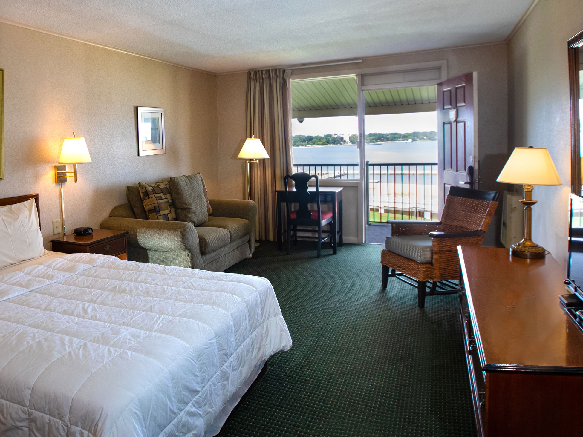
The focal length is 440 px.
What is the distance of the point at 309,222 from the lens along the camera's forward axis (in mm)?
5188

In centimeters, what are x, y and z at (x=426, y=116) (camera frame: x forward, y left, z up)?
(826, -249, 189)

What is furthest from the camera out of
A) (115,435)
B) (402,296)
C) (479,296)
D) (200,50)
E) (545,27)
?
(200,50)

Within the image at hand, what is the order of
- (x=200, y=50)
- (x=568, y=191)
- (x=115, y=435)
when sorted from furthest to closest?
(x=200, y=50) > (x=568, y=191) > (x=115, y=435)

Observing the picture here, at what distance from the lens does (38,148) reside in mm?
3552

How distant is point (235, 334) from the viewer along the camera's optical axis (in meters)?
2.10

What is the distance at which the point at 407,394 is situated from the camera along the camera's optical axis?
7.76ft

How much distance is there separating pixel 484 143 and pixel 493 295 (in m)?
3.45

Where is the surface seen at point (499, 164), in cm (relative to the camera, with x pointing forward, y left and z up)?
(498, -229, 60)

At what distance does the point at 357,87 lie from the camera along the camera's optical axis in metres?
5.49

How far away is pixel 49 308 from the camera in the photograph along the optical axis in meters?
2.09

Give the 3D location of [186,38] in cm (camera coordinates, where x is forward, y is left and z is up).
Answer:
(411, 100, 170)

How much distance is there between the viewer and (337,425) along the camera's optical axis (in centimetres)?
211

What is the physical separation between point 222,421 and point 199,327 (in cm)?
50

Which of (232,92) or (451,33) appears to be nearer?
(451,33)

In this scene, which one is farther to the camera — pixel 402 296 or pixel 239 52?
pixel 239 52

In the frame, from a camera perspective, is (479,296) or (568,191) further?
(568,191)

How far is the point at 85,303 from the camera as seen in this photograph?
7.05 ft

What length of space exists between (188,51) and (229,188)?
209cm

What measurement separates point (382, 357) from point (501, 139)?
10.9ft

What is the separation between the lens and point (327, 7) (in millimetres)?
3379

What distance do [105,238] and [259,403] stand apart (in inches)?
82.3

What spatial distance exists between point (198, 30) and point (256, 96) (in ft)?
6.88
